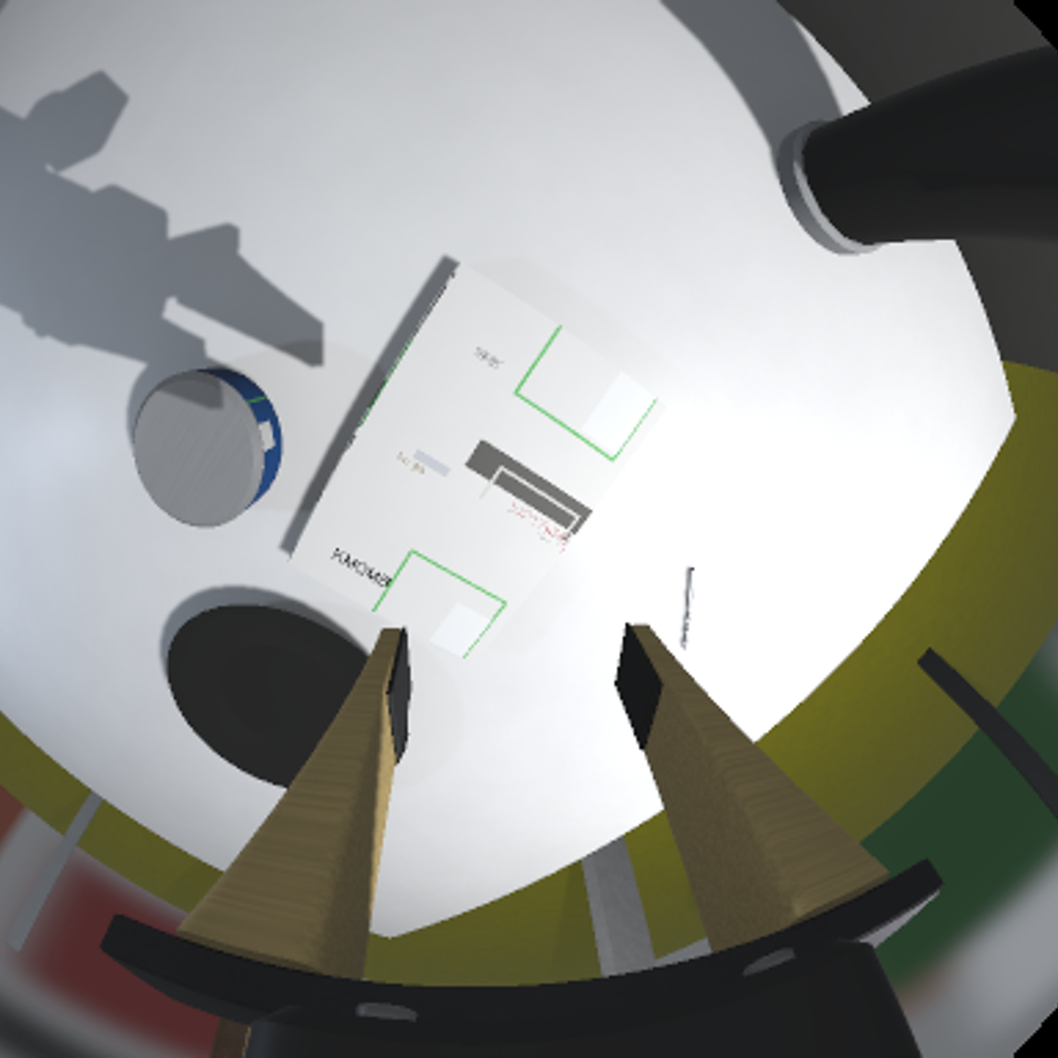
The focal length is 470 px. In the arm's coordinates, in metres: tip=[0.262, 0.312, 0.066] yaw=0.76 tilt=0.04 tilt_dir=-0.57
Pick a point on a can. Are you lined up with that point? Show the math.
Can: pixel (208, 444)
Going straight down, the gripper lands at: (488, 476)
Offset right in the picture ≈ -0.141 m
Offset up in the picture ≈ 0.026 m
Picture right, in the arm's axes = (cos(yaw), sin(yaw)) = (cos(0.76), sin(0.76)) = (0.725, 0.689)
Picture up, in the arm's axes = (-sin(yaw), cos(yaw)) = (-0.689, 0.725)
Move = offset right * picture right + offset up * picture up = -0.141 * (0.725, 0.689) + 0.026 * (-0.689, 0.725) = (-0.120, -0.078) m
Target = tip + move = (0.262, 0.312) + (-0.120, -0.078) = (0.142, 0.234) m
Length of the move = sqrt((-0.120)^2 + (-0.078)^2) = 0.143 m
Lined up (within 0.02 m)? 0.143 >= 0.02, so no
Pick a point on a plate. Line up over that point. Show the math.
Plate: pixel (263, 684)
Going straight down, the gripper lands at: (488, 476)
Offset right in the picture ≈ -0.159 m
Offset up in the picture ≈ -0.153 m
Picture right, in the arm's axes = (cos(yaw), sin(yaw)) = (cos(0.76), sin(0.76)) = (0.725, 0.689)
Picture up, in the arm's axes = (-sin(yaw), cos(yaw)) = (-0.689, 0.725)
Move = offset right * picture right + offset up * picture up = -0.159 * (0.725, 0.689) + (-0.153) * (-0.689, 0.725) = (-0.010, -0.220) m
Target = tip + move = (0.262, 0.312) + (-0.010, -0.220) = (0.252, 0.092) m
Length of the move = sqrt((-0.010)^2 + (-0.220)^2) = 0.220 m
Lined up before the move (within 0.02 m)? 0.220 >= 0.02, so no
